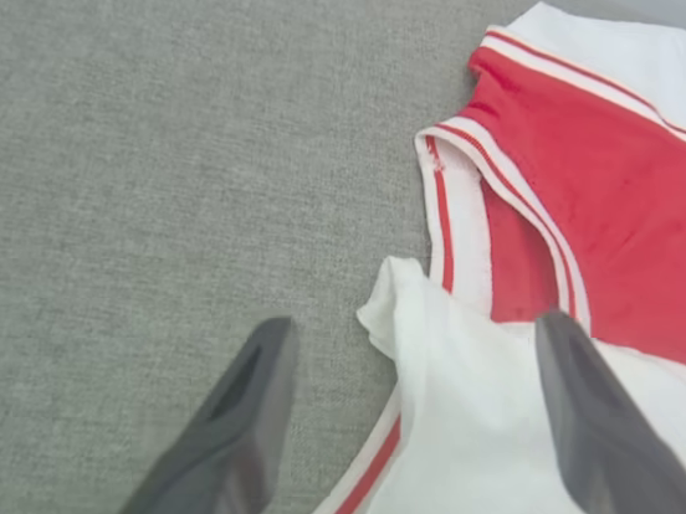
Looking through the camera, the point at (339, 463) is about 0.172 m away.
As the crow flies, the point at (306, 10) to the point at (274, 395) is 0.221 m.
Out of the point at (456, 260) and the point at (306, 10), the one further from the camera is the point at (306, 10).
The distance from the point at (339, 463) to the point at (351, 286) is 0.057 m.
